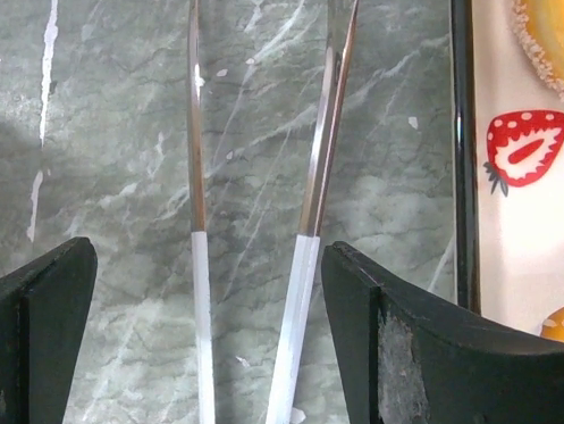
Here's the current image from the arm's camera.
Depth of the spot at pixel column 161, row 89 from the viewer? Give it in cm. Return JSON.
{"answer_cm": 21.1}
I'd like to know the distance between the spot at pixel column 451, row 57 and the spot at pixel column 362, row 125. Give it in cm. Return JSON.
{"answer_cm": 4.4}
Camera distance of the spot at pixel column 362, row 125? Give it in cm. Return JSON.
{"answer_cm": 21.4}
Can you tell how far the spot at pixel column 451, row 57 is from the camera? Give it in cm. Return JSON.
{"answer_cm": 20.6}
Could you tell me how far apart the spot at pixel column 308, row 262 and the spot at pixel column 228, row 43 really are? Give it in cm. Return JSON.
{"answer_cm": 10.1}
From where this photo was taken, how far away is the spot at pixel column 313, row 238? Give it in cm. Return JSON.
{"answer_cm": 20.8}
